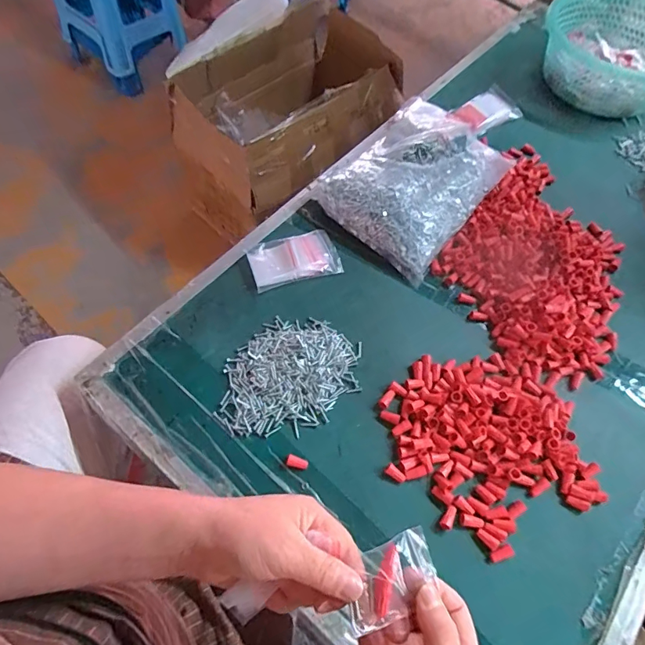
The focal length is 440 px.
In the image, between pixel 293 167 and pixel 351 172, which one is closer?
pixel 351 172

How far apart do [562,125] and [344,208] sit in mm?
467

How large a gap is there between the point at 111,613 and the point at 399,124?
27.82 inches

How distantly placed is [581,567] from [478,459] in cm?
14.0

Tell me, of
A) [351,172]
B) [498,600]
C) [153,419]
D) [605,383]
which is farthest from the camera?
[351,172]

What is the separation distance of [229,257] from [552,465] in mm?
464

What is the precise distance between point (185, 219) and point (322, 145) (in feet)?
1.888

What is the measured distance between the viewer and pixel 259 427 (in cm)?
49.0

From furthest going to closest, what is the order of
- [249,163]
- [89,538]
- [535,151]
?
[249,163], [535,151], [89,538]

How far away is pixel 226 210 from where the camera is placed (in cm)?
133.2

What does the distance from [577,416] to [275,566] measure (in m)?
0.414

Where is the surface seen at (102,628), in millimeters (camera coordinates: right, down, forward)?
(-155, 216, 312)

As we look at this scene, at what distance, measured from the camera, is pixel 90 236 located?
5.133ft

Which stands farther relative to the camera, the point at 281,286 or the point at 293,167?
the point at 293,167

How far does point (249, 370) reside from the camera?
51.2 cm

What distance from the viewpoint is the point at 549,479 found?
0.480 meters

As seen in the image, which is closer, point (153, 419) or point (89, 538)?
point (89, 538)

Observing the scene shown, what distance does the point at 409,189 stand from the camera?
607 millimetres

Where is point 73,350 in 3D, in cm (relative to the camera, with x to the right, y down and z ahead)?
(-31.6, 3.5, 56.2)

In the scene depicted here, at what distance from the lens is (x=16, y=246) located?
1.520m

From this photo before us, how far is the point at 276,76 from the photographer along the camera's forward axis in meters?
1.487

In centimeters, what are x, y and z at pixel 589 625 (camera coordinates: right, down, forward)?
(25.3, 28.8, 42.0)

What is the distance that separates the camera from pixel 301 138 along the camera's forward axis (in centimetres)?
117.7
